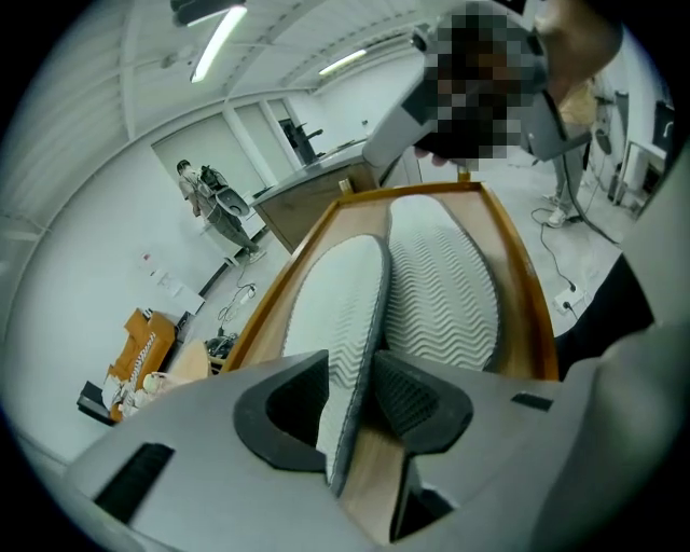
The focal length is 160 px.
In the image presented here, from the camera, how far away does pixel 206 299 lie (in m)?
1.97

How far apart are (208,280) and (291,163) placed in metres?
3.19

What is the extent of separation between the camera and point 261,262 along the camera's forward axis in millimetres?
1925

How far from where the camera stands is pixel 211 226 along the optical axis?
186.6 cm

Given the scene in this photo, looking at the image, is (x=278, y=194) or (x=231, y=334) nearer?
(x=278, y=194)

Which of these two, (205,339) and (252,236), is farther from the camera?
(252,236)

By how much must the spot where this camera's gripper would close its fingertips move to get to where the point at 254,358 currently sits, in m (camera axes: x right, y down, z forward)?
(-0.116, 0.044, 0.049)

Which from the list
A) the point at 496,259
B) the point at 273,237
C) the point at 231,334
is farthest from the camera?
the point at 273,237

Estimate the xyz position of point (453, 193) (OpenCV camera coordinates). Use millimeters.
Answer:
(171, -132, 227)

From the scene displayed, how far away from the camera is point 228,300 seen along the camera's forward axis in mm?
1655

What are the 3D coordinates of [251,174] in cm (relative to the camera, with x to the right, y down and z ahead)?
(-196.8, -200.7, 269.4)

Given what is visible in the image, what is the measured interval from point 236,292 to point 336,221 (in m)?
1.92

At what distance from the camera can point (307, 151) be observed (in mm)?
641

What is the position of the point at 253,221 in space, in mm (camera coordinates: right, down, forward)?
(-1588, -866, 2414)

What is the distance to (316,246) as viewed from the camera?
0.851 feet

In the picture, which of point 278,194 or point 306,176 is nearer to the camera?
point 306,176

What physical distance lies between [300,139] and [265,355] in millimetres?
831

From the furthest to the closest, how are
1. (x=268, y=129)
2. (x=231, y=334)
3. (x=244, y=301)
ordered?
(x=268, y=129), (x=244, y=301), (x=231, y=334)

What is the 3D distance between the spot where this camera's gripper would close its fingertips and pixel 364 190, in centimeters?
31.9

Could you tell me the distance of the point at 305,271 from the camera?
0.23 metres

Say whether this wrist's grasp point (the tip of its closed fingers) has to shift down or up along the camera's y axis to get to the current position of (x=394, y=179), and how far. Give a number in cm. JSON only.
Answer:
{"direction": "up", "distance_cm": 29.5}

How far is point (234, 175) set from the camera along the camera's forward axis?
2.41 meters

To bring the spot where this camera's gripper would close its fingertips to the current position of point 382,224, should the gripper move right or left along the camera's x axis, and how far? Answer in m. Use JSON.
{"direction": "right", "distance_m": 0.042}

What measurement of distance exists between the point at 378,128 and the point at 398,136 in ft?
0.04

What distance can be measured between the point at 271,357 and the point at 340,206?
0.30 meters

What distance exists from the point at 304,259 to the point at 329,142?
5145 millimetres

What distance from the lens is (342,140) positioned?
3.90 metres
